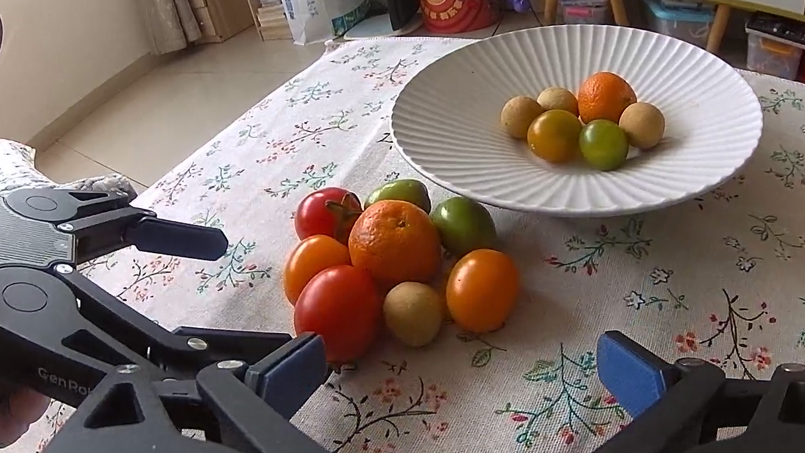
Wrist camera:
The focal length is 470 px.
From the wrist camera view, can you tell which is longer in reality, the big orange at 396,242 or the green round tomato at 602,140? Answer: the big orange
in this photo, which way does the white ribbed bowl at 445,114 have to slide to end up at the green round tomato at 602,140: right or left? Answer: right
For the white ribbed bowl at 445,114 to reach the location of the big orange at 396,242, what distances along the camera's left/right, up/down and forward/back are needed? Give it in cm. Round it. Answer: left: 2 cm, down: 7 cm, back: 8 cm
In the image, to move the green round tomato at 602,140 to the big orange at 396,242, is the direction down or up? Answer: down
